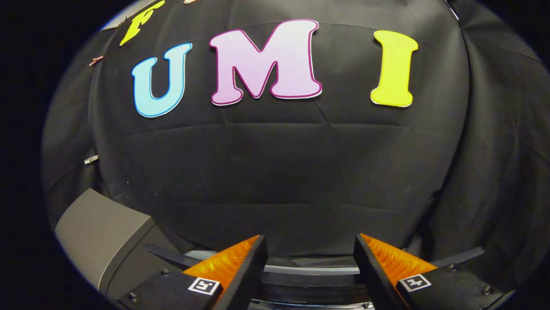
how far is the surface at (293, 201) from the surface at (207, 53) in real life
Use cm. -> ~71.0 cm
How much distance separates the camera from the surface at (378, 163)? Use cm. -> ~54.5 cm
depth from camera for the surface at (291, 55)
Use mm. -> ~478 mm
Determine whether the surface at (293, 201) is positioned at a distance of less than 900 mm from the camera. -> yes
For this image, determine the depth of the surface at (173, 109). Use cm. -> ~62.0 cm
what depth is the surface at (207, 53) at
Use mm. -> ~516 mm
